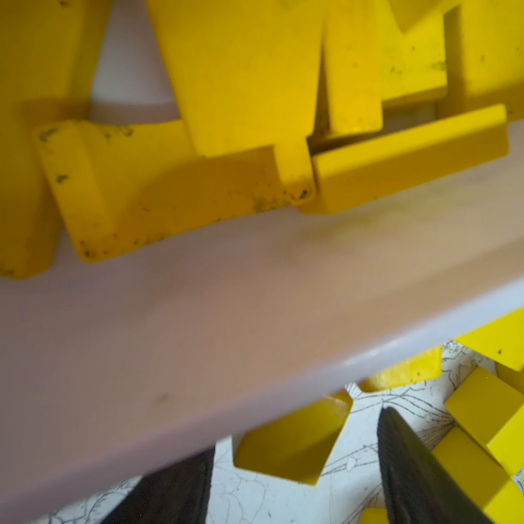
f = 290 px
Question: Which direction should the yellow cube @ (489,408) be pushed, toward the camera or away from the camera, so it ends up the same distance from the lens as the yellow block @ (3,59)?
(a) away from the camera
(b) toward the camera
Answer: b

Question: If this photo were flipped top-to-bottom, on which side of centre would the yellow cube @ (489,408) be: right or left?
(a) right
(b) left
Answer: a

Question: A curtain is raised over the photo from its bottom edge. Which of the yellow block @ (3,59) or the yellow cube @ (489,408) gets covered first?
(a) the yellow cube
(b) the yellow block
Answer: a

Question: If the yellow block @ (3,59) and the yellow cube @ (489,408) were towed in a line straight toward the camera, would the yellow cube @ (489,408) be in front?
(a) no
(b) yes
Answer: a

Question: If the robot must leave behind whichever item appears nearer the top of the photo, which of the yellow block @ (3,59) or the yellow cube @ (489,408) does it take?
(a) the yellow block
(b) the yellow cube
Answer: b

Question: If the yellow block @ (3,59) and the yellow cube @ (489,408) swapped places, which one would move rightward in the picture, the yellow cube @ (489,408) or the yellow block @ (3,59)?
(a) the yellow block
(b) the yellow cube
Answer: a

